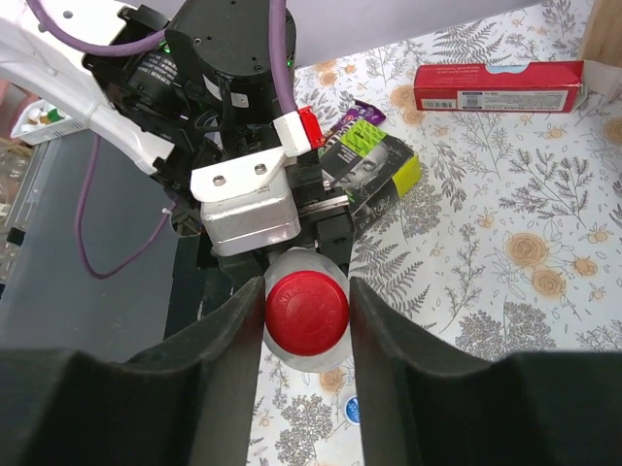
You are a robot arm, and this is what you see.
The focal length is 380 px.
**Let me know the depth of the red cap near (307, 309). Tell me briefly.**
The red cap near (307, 309) has a depth from the camera of 13.8 centimeters.

**Let me know the depth of pixel (164, 99). Tell me briefly.**
Pixel (164, 99) has a depth from the camera of 27.7 centimeters.

**Let me know the depth of pixel (270, 33). Tell me briefly.**
Pixel (270, 33) has a depth from the camera of 16.2 centimeters.

**Let me know the depth of pixel (190, 245). Tell me briefly.**
Pixel (190, 245) has a depth from the camera of 57.8 centimeters.

**Let me know the depth of pixel (578, 146). Tell me briefly.**
Pixel (578, 146) has a depth from the camera of 43.9 centimeters.

**Let me know the depth of pixel (487, 83). Tell me briefly.**
Pixel (487, 83) has a depth from the camera of 46.0 centimeters.

